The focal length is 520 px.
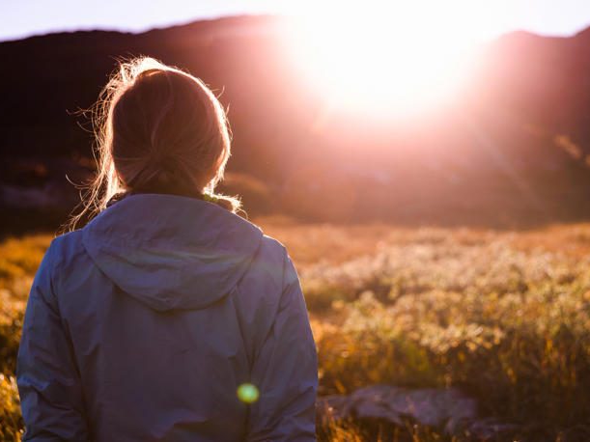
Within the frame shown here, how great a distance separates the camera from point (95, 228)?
1632mm

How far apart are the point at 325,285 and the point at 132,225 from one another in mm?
7498

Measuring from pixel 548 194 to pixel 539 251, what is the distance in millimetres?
21496

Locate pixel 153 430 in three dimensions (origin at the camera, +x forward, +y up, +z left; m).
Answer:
(1.67, -0.67, 0.45)

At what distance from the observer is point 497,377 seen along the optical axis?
4.22 m

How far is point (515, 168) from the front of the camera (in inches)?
1541

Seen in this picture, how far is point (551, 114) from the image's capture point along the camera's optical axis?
55747mm

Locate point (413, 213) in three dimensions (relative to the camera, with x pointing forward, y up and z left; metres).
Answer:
(25.63, 0.36, -5.84)

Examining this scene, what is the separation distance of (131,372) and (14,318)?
4852 mm

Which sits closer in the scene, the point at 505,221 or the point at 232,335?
the point at 232,335

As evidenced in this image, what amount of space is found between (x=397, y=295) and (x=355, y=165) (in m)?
26.9

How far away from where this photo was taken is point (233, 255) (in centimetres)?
166

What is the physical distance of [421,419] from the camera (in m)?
3.86

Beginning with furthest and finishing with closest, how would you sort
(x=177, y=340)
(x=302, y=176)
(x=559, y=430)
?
(x=302, y=176) > (x=559, y=430) > (x=177, y=340)

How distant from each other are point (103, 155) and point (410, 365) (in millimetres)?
3508

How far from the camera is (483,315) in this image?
223 inches

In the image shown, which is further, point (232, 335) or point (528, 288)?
point (528, 288)

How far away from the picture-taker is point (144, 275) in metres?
1.58

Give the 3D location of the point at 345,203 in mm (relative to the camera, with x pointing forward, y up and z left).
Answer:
(28160, 964, -2710)

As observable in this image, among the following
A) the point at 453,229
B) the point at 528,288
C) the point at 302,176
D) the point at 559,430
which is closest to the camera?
the point at 559,430

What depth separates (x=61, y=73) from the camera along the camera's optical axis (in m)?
44.8

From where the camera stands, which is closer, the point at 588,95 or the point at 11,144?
the point at 11,144

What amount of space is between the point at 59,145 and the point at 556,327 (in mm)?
31367
